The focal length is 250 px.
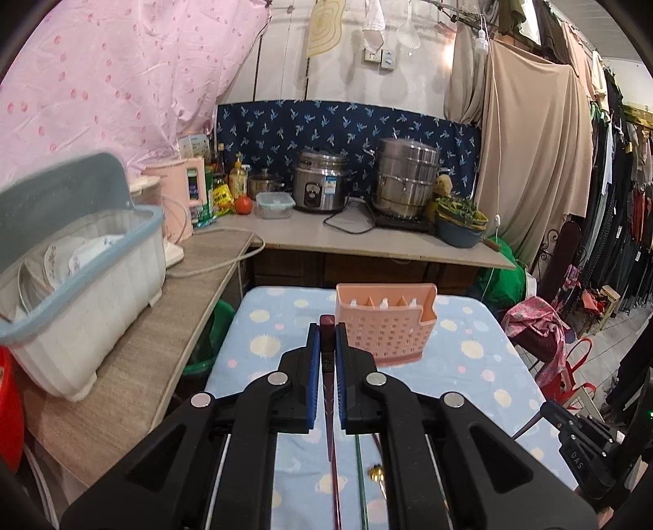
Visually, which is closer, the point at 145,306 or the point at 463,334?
the point at 145,306

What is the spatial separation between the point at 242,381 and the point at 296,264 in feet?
2.02

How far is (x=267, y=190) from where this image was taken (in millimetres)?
1142

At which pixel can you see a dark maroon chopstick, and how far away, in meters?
[327, 379], 0.121 meters

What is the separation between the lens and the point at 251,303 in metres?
0.58

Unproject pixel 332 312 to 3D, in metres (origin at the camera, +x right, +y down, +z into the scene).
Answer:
(0.013, 0.113, 0.584)

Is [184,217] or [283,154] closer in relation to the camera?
[184,217]

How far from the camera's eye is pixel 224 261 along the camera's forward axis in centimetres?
61.3

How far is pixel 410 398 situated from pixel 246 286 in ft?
3.32

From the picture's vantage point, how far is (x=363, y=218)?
43.12 inches

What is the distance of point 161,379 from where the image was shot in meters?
0.29

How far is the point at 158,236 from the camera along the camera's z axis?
0.39 m

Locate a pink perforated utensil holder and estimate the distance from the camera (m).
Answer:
(386, 330), 0.406 m

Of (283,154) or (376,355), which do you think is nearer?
(376,355)

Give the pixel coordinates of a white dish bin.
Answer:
[82, 277]

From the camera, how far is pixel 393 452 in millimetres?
43

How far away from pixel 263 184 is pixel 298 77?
654 millimetres

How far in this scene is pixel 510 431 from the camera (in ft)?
0.95

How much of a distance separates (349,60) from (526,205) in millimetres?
1316

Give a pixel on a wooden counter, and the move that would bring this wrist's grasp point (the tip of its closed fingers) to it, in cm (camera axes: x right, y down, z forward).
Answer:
[163, 326], offset (-30.3, 8.1, 25.5)

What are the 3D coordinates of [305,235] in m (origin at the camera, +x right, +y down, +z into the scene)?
(-0.075, -0.103, 0.872)
